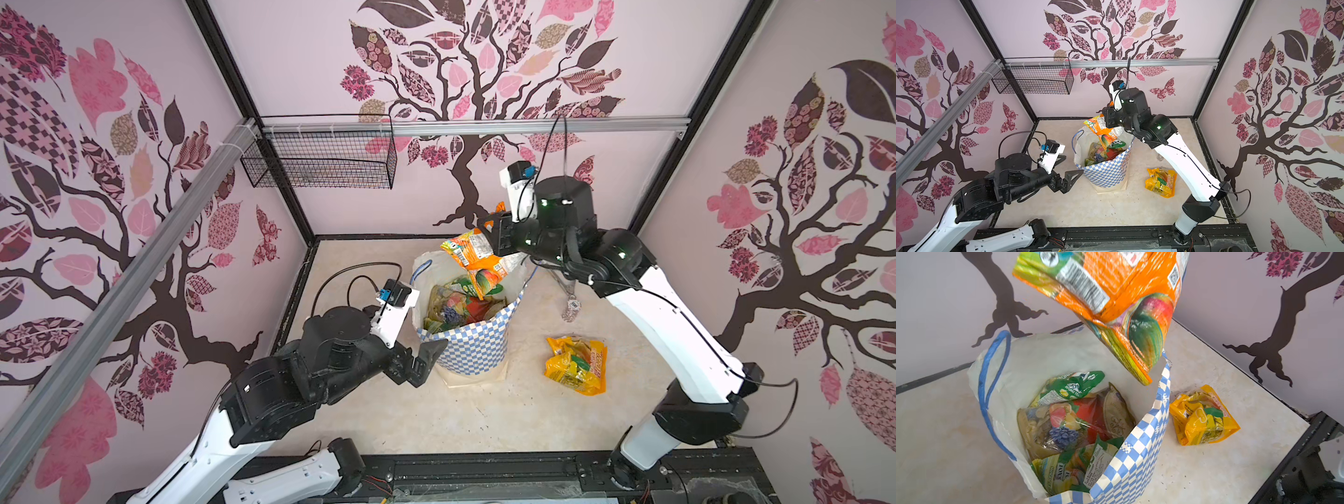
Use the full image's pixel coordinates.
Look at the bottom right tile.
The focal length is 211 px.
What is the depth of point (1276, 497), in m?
0.47
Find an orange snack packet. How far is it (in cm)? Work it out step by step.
Pixel: (1109, 293)
Edges: (1016, 261), (1174, 308)
Span in pixels = sqrt((1174 - 1016)^2 + (308 - 261)^2) = 165 px
Physical span: about 11.7 cm
Depth = focal length * physical span / span in pixels = 211 * 11.7 / 165 = 15.0 cm
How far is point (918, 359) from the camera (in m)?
0.56
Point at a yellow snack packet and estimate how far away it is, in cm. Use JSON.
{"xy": [1201, 416], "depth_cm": 48.0}
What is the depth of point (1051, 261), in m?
0.13
